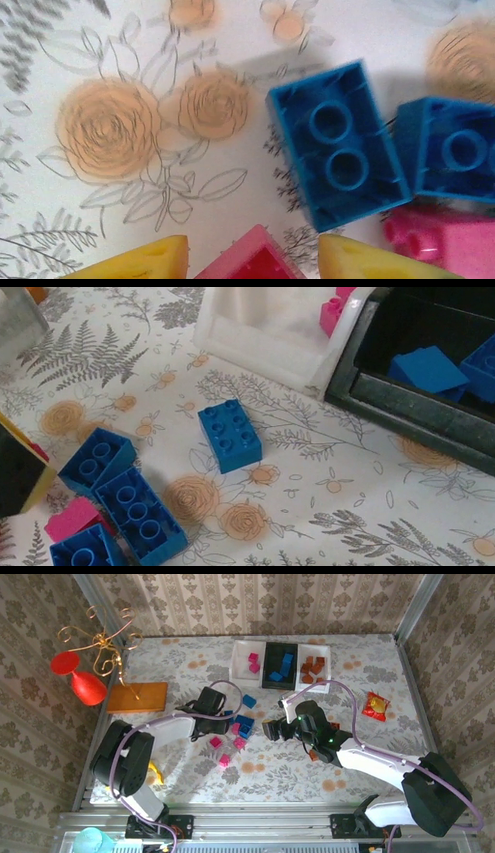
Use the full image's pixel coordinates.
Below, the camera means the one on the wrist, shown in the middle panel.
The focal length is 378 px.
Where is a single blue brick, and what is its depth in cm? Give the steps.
Position in the image: (229, 434)
Edge pixels: (209, 444), (252, 425)
Size in the image = sqrt((252 - 209)^2 + (444 - 425)^2) = 47 px
Real size: about 3.3 cm
Depth = focal length * real size / size in the image = 378 * 3.3 / 47 = 26.5 cm
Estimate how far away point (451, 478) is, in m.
0.241
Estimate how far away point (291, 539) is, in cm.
23.6
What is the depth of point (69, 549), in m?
0.213
